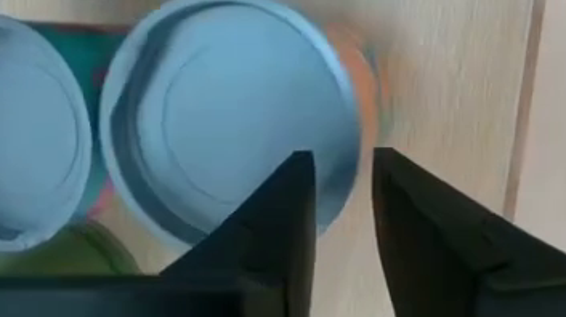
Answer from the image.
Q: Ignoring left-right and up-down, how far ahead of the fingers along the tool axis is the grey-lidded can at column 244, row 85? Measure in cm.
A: roughly 1.0 cm
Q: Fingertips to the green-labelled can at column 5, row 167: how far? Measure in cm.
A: roughly 9.3 cm
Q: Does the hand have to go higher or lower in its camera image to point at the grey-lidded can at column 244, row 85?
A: up
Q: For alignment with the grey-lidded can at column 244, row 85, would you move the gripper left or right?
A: left
